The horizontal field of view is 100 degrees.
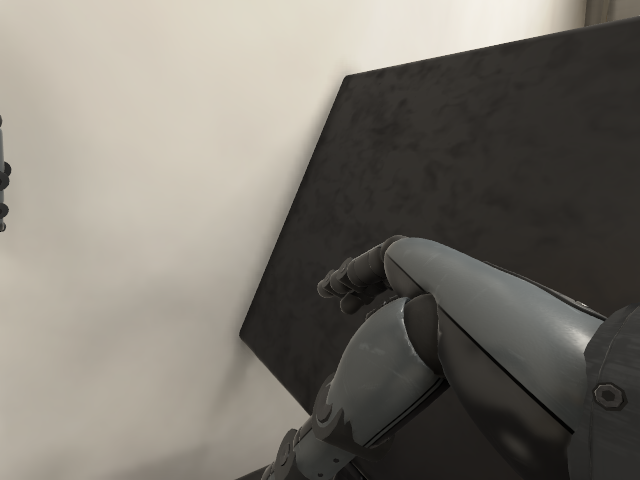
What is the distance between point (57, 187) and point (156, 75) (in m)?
0.188

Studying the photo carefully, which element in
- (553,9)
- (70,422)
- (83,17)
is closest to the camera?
(83,17)

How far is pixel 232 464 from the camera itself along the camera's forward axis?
66.5cm

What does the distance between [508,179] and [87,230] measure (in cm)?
53.6

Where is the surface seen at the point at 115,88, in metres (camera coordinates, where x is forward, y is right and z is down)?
(0.336, -0.255, -0.189)

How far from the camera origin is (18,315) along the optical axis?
33.2cm

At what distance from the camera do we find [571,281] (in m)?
0.262

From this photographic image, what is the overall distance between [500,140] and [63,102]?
524 millimetres

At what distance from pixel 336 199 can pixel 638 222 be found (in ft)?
1.192

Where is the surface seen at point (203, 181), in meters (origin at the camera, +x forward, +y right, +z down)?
(0.437, -0.189, -0.095)

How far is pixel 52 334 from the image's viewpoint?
0.360 meters

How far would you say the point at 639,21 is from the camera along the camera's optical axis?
0.927 ft

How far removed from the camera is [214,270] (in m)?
0.493

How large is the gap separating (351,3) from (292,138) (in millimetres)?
296

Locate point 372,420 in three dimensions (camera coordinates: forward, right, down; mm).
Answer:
(84, 16, 56)

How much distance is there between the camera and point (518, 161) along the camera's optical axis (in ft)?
1.049

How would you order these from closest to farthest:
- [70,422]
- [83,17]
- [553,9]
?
1. [83,17]
2. [70,422]
3. [553,9]

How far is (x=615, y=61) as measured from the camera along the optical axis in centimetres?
28.6

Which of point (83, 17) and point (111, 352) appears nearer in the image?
point (83, 17)

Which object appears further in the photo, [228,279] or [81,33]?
[228,279]

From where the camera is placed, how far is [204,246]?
0.468m

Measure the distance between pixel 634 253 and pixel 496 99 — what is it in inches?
9.20

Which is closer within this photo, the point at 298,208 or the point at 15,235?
the point at 15,235
